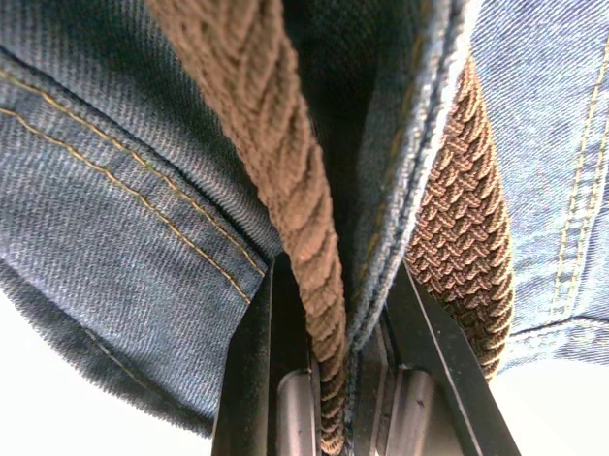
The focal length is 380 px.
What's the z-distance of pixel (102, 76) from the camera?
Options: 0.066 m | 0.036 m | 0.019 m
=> 0.066 m
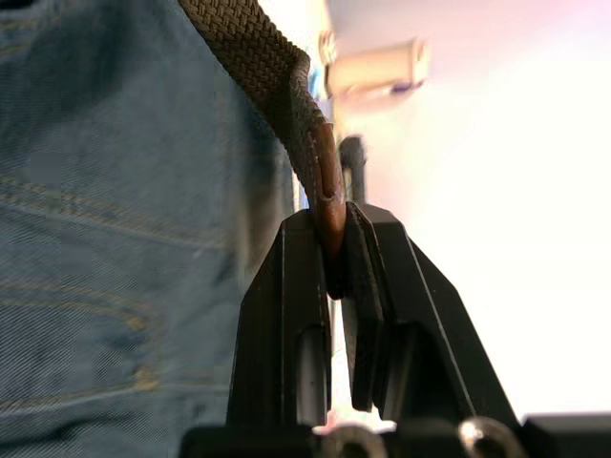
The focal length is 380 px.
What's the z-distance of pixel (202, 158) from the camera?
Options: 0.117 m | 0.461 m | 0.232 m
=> 0.232 m
